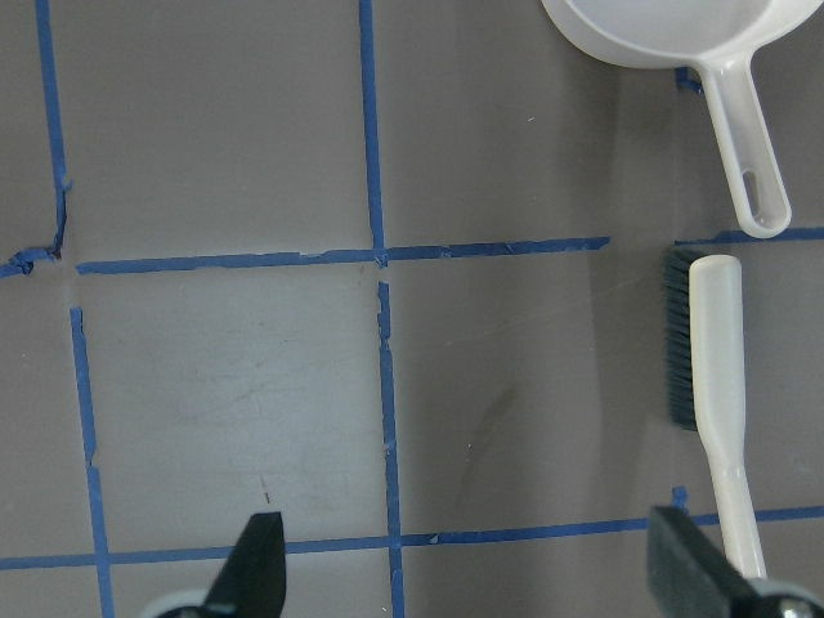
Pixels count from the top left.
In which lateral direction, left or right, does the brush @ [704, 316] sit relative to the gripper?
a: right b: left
a
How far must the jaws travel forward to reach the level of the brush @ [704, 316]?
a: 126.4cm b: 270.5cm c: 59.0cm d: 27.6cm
d
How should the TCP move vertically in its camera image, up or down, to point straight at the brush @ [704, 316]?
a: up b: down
a
